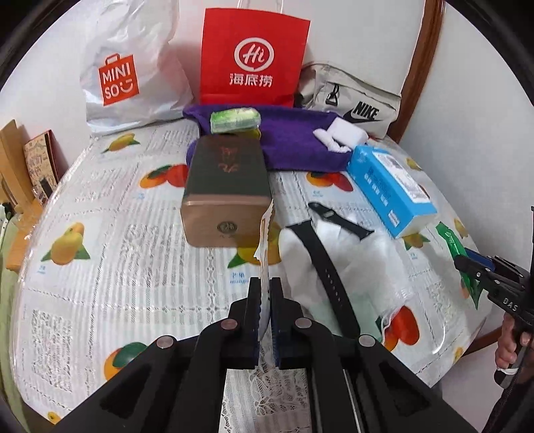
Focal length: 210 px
Q: Tell me if the blue tissue pack at (390, 190) is up or down from the Nike pouch at (353, 103) in this photo.
[a] down
[b] up
A: [a]
Q: is the brown box at (227, 193) left or right of the blue tissue pack at (390, 190) in this picture?
[a] left
[b] right
A: [a]
Q: I need to know whether the brown box at (227, 193) is too wide for fingers that open to 90 mm. Is it?
[a] No
[b] Yes
A: [a]
Q: Does sliding the black watch strap at (320, 263) across to the purple towel at (293, 140) bring it closer to the camera or take it farther from the camera?
[a] farther
[b] closer
A: [a]
Q: So if the Nike pouch at (353, 103) were to go to where the brown box at (227, 193) is, what's that move in the camera's left/right, up/down and forward/back?
[a] 269 mm to the right, then 307 mm up, then 258 mm back
[b] 269 mm to the left, then 307 mm up, then 258 mm back
[c] 269 mm to the left, then 307 mm down, then 258 mm back
[d] 269 mm to the right, then 307 mm down, then 258 mm back
A: [c]
Q: For reaching the brown box at (227, 193), does the black watch strap at (320, 263) go up or down in the picture?
[a] down
[b] up
A: [b]
